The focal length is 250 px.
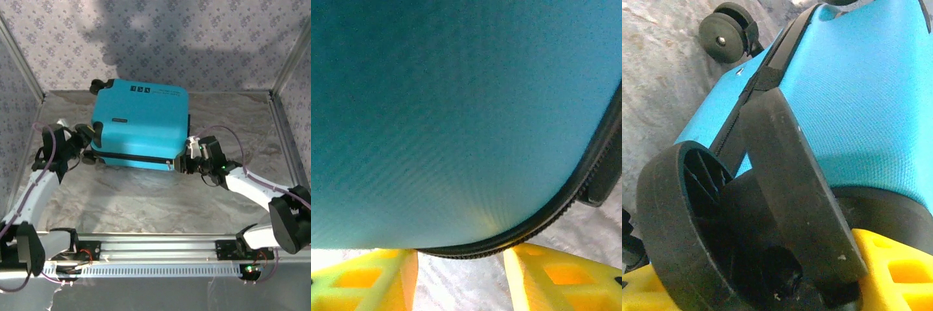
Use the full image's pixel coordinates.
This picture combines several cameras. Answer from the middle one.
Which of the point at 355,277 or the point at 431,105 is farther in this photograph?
the point at 355,277

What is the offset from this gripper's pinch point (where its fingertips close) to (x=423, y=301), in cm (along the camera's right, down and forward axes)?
(-3.2, 8.0, 10.5)

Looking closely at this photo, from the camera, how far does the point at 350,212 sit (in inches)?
1.93

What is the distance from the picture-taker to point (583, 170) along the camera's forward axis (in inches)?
2.81

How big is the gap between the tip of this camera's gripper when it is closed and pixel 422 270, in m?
0.133

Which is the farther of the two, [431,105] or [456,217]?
[456,217]

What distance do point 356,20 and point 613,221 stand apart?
0.176 m

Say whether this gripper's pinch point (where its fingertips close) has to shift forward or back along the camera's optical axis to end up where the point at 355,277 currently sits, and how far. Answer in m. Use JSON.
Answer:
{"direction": "back", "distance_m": 0.022}

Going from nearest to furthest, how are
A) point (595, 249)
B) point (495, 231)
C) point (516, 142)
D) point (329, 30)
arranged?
point (329, 30), point (516, 142), point (495, 231), point (595, 249)

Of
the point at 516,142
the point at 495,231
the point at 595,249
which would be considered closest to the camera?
the point at 516,142

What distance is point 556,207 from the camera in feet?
0.250

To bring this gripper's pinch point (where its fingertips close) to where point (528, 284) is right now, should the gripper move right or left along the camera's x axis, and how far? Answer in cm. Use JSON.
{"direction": "right", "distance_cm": 1.8}

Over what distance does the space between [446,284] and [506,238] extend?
13.8 centimetres

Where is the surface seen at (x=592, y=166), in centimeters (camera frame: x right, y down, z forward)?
(3.5, 0.3, 7.1)

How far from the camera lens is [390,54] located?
0.113ft

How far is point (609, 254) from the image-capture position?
0.155 meters

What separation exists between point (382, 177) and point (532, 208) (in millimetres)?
49

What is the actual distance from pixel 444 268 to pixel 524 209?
0.483 feet

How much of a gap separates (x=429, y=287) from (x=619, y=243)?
0.140 m

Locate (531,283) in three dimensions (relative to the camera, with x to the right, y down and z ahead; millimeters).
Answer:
(17, 33, 65)

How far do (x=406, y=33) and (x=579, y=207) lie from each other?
0.168 m

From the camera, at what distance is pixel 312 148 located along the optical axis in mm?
38

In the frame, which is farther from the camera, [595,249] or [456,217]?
[595,249]

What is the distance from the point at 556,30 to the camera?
42 millimetres

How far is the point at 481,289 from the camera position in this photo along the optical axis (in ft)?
0.596

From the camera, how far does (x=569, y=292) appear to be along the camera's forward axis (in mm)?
59

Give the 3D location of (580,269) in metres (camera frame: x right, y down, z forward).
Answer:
(0.031, 0.031, 0.070)
